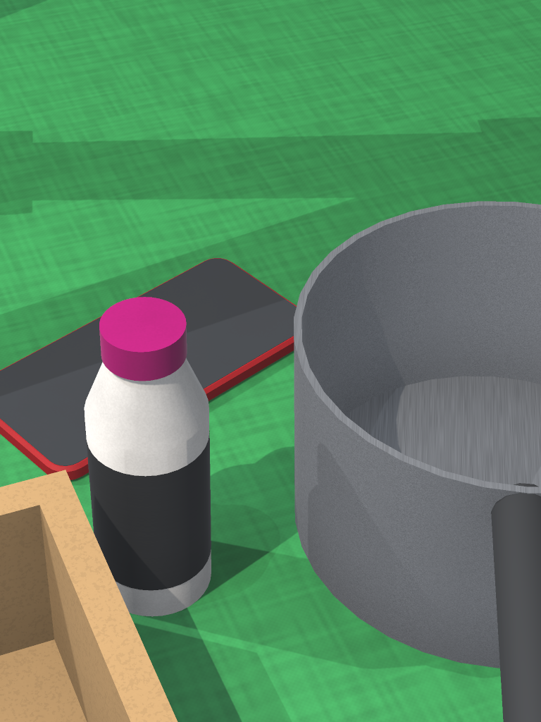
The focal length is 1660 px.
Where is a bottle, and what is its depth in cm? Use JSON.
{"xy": [150, 459], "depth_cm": 58.2}
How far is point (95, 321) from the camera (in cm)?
75.9
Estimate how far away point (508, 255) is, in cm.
69.8
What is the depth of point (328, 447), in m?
0.599
